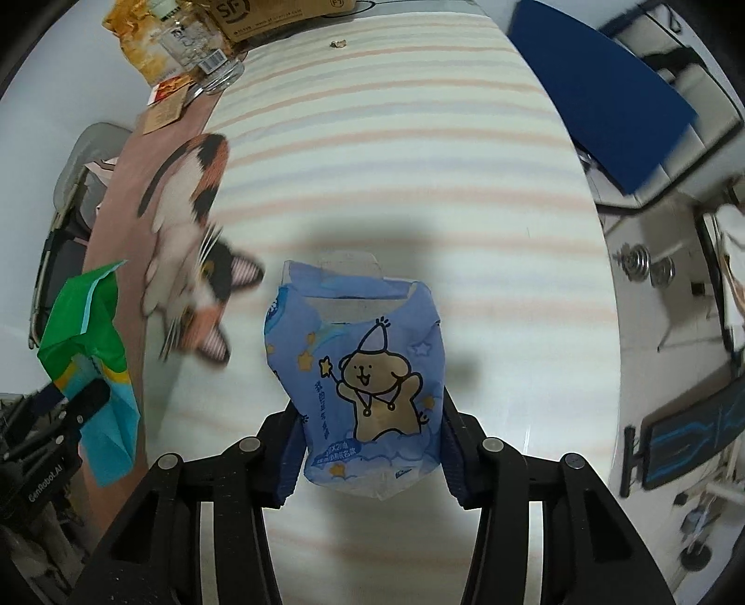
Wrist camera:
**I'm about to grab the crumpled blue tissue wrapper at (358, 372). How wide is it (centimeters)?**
5.4 cm

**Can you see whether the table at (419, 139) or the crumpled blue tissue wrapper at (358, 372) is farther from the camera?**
The table

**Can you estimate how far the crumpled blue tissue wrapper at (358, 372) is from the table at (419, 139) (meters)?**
0.210 m

